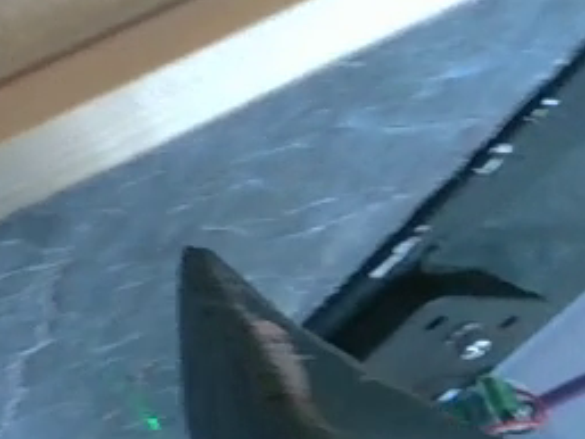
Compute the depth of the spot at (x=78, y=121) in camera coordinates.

0.124 m.

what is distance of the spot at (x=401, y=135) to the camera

0.202 m.

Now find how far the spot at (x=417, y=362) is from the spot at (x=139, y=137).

0.164 m.

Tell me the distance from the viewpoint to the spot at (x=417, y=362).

0.283 m.

